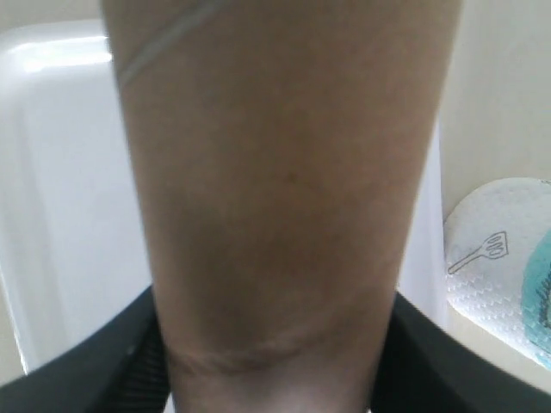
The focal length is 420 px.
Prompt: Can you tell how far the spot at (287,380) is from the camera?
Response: ~83 mm

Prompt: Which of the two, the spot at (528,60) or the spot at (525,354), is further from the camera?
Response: The spot at (528,60)

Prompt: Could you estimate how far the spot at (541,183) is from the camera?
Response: ~198 mm

